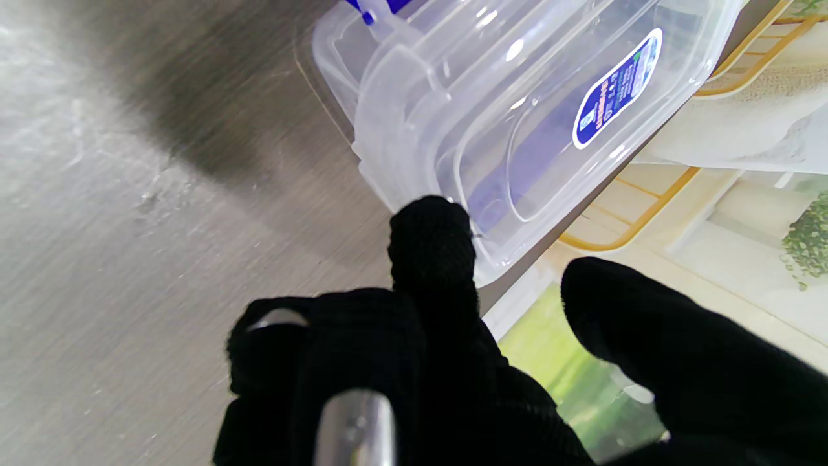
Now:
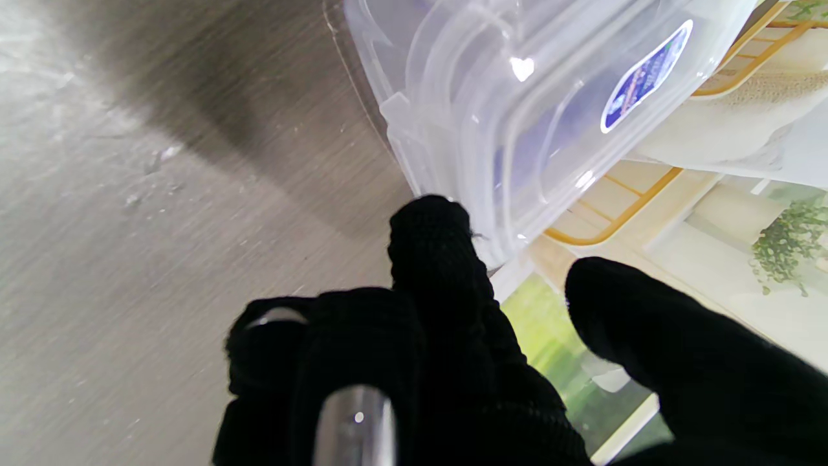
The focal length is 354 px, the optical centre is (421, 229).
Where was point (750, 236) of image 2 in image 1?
[778, 231]
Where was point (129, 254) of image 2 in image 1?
[146, 254]
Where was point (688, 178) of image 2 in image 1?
[707, 177]
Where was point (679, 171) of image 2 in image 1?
[697, 170]
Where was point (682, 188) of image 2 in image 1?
[702, 187]
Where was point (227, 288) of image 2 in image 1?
[242, 293]
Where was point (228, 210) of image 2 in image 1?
[241, 210]
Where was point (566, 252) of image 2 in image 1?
hidden
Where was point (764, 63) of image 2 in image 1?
[774, 59]
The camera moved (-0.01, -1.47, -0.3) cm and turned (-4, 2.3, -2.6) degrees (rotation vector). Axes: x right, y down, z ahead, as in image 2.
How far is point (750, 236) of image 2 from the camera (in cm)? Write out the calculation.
In image 1: (778, 231)
Lens distortion: small
Without the rotation = (778, 231) rotated by (4, -2.3, 2.6) degrees = (751, 222)
Disparity in y = 222 - 236 = -14 px
Pixels from centre = 222 - 229 = -7 px
Depth = (focal length × move down - pixels from centre × move ahead) / disparity = (354 × (-1.47) - (-7) × (-0.3)) / (-14) = (-520.38 - 2.1) / (-14) = -522.48 / (-14) = 37.3 cm
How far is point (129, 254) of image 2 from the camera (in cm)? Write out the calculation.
In image 1: (146, 254)
Lens distortion: small
Without the rotation = (146, 254) rotated by (4, -2.3, 2.6) degrees = (123, 216)
Disparity in y = 216 - 254 = -38 px
Pixels from centre = 216 - 229 = -13 px
Depth = (focal length × move down - pixels from centre × move ahead) / disparity = (354 × (-1.47) - (-13) × (-0.3)) / (-38) = (-520.38 - 3.9) / (-38) = -524.28 / (-38) = 13.8 cm
